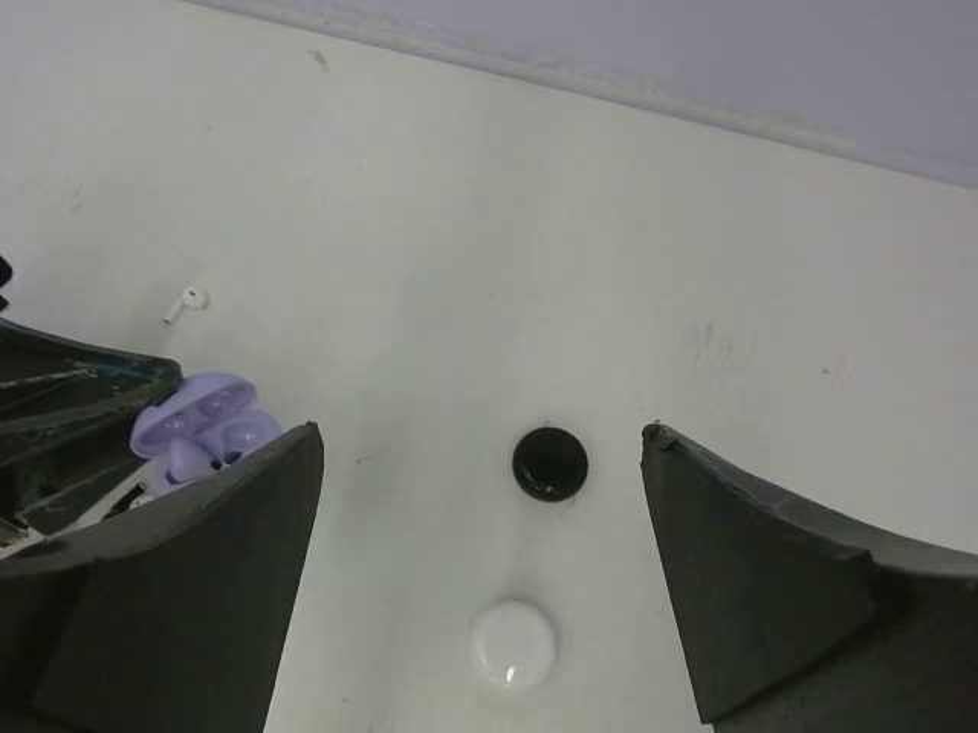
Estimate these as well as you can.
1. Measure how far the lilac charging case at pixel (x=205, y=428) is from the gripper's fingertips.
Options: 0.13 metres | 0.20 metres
0.13 metres
